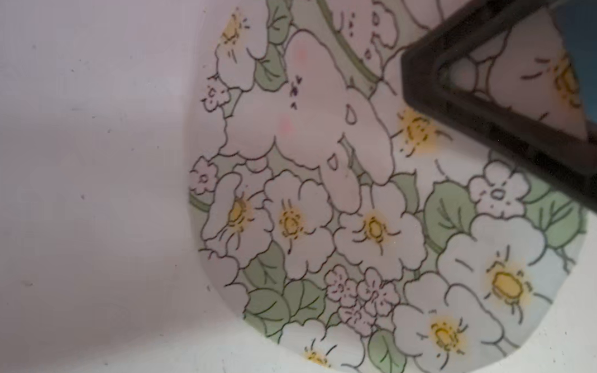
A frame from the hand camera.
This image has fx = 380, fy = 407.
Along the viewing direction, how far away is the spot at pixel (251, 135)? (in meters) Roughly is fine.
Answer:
0.19
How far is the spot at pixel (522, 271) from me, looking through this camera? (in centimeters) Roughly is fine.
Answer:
11
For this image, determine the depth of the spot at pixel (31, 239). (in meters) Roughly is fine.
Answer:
0.19
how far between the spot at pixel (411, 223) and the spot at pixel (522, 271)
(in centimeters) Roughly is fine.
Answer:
4
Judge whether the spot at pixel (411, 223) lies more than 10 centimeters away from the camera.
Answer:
yep
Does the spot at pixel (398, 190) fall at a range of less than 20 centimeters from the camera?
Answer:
yep
